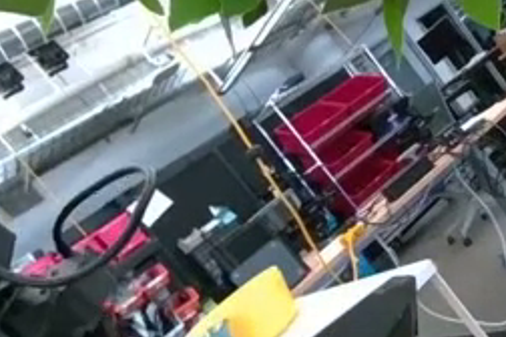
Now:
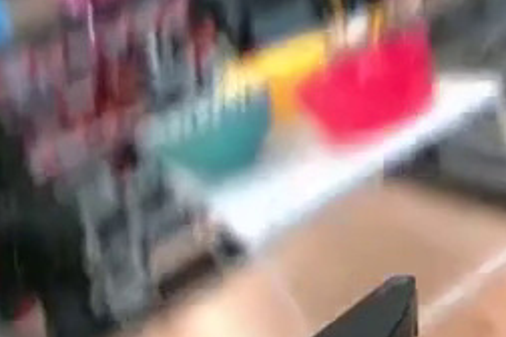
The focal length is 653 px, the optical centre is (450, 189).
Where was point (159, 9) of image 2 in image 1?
[141, 288]
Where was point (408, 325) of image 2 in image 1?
on the gripper
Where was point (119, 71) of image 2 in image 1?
out of view
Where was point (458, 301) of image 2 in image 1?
out of view
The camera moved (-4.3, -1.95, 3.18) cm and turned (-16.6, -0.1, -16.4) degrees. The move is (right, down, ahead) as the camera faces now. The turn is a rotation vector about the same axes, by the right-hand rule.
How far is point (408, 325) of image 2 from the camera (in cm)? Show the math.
In image 1: it moves with the camera, so can't triangulate
Depth by eye ≈ 8.9 cm
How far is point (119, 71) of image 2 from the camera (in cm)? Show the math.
In image 1: out of view, so can't triangulate
Depth by eye ≈ 213.3 cm
